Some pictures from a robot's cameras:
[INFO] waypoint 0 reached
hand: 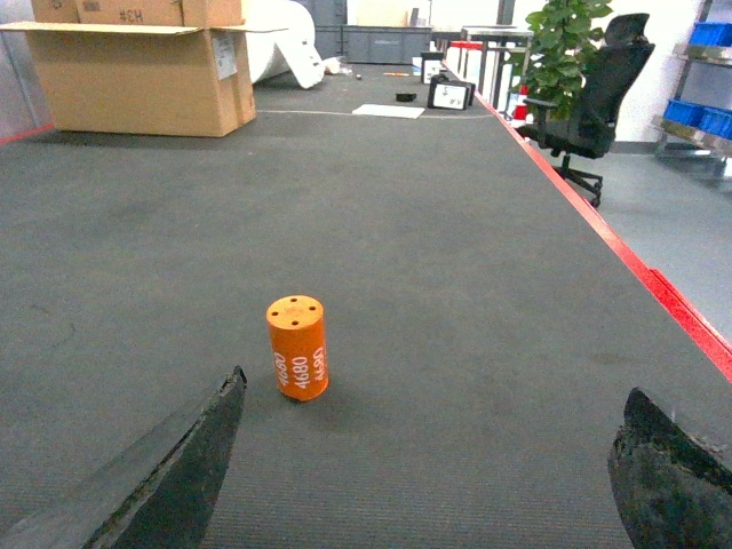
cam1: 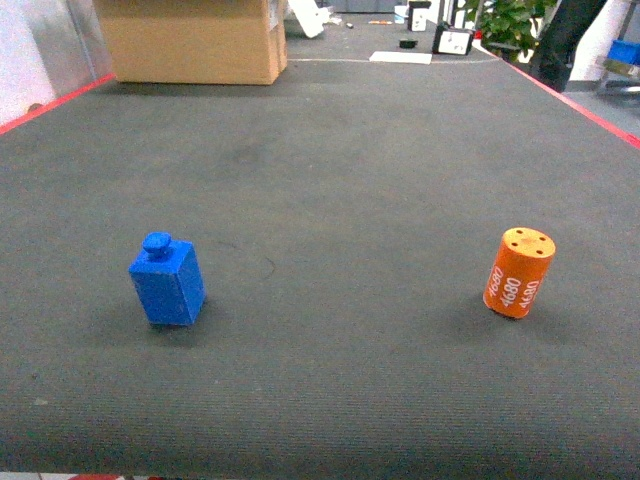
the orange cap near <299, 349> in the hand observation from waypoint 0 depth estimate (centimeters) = 36
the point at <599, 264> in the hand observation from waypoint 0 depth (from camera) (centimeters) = 62
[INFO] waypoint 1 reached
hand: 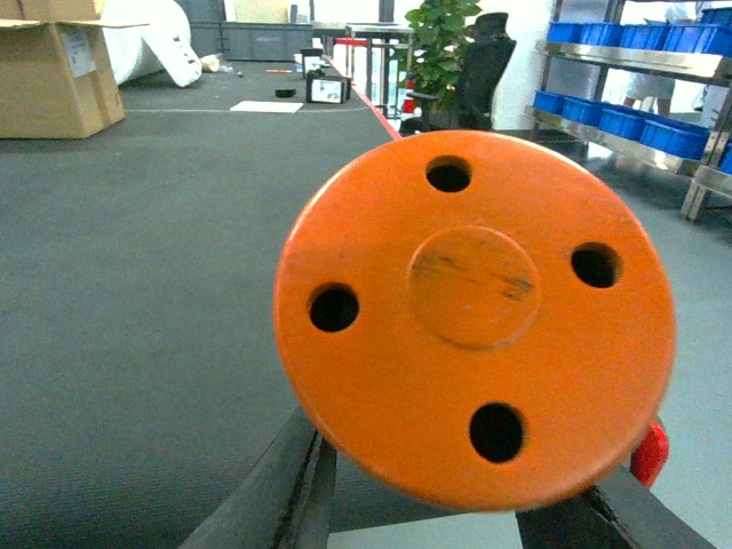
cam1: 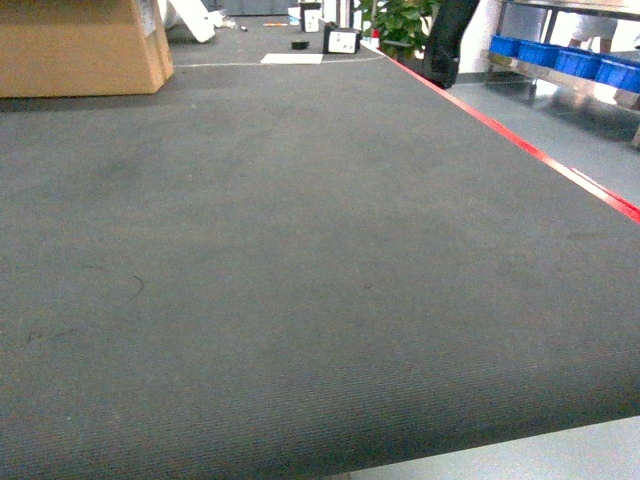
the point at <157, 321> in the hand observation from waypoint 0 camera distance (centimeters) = 48
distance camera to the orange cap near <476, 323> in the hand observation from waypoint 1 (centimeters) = 7
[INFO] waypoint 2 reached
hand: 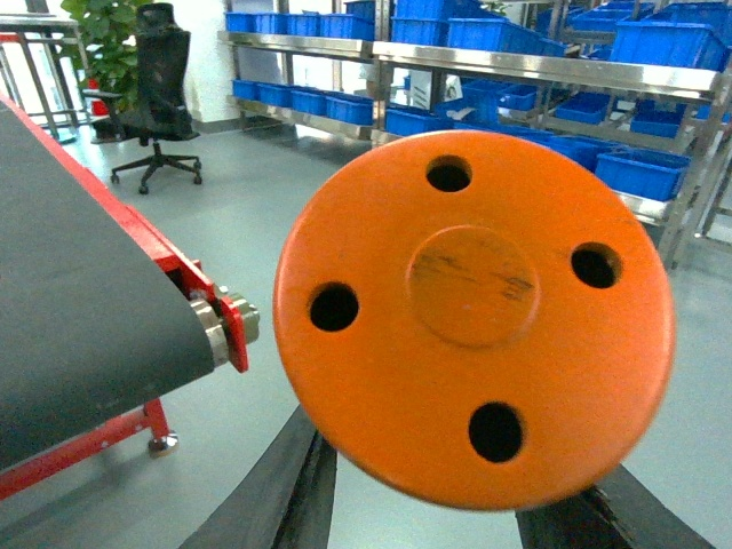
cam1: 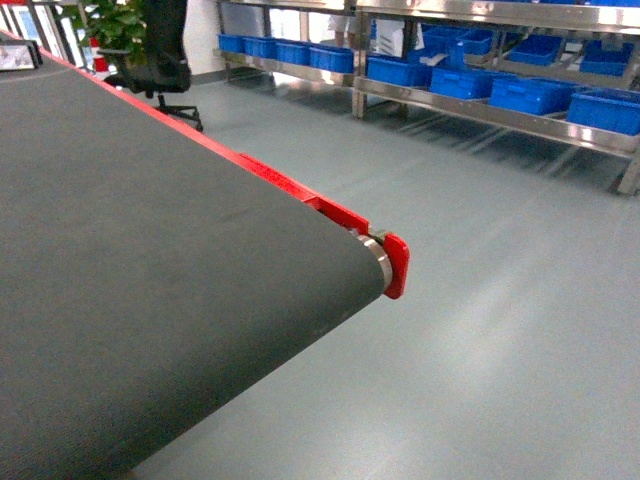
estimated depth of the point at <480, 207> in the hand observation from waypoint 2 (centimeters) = 8
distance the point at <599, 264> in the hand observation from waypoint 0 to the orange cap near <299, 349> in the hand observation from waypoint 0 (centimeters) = 46
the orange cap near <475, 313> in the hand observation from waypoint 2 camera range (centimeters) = 8
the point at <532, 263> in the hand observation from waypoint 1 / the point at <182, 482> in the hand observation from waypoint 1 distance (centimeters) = 34
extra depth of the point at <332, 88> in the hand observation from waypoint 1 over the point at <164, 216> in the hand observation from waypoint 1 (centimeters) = 85
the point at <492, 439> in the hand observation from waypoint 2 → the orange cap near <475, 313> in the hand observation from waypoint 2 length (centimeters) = 2
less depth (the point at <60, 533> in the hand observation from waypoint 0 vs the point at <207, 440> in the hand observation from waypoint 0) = point at <60, 533> in the hand observation from waypoint 0
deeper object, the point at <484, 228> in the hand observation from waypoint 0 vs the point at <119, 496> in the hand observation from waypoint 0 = point at <484, 228> in the hand observation from waypoint 0
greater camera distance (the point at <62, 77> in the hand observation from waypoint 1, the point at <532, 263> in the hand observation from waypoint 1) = point at <62, 77> in the hand observation from waypoint 1
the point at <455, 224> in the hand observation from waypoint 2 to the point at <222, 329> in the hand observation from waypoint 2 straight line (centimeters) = 49
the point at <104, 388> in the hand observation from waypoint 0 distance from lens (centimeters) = 40
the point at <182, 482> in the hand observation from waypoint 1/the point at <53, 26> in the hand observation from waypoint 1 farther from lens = point at <53, 26> in the hand observation from waypoint 1
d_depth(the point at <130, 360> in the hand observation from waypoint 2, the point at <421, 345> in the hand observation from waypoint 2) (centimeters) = 38
